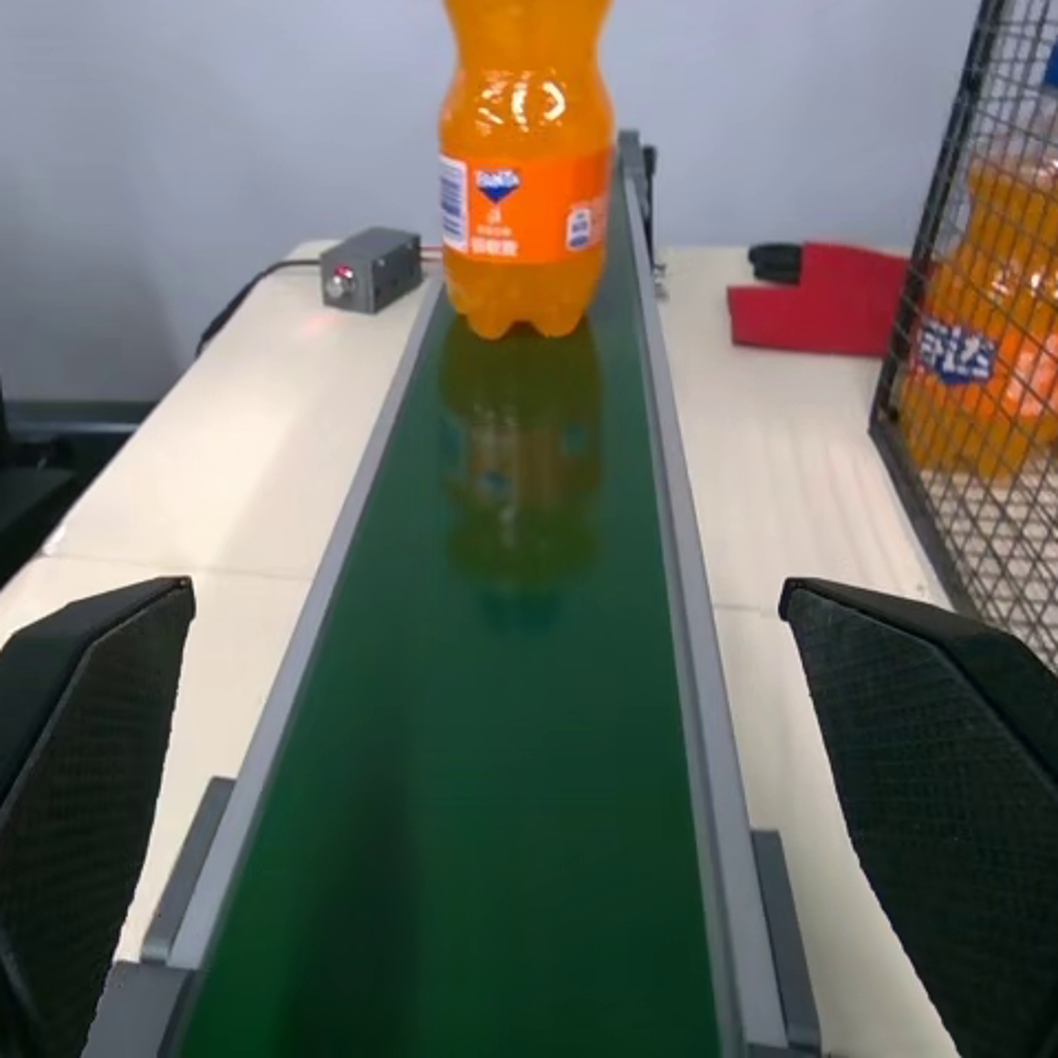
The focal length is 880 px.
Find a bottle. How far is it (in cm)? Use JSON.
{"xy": [527, 115], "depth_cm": 28.4}
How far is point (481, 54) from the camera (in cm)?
28.2
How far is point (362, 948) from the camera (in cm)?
14.1
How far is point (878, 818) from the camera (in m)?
0.083
